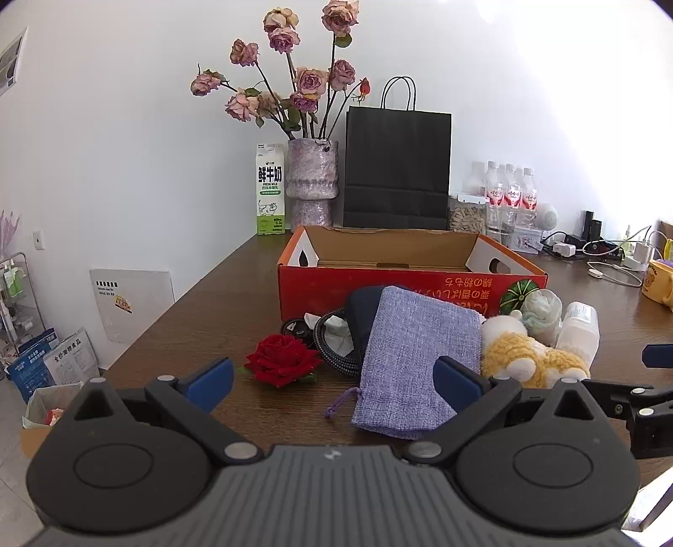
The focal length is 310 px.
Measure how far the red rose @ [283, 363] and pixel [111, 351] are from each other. about 131.8 cm
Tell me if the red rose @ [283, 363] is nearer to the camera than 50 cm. yep
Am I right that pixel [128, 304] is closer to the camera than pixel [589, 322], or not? nope
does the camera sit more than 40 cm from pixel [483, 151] yep
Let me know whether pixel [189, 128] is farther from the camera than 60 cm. yep
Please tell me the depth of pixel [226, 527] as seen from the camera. about 3.6 cm
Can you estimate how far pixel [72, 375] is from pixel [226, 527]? about 149.9 cm
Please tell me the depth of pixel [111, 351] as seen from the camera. about 112.2 cm
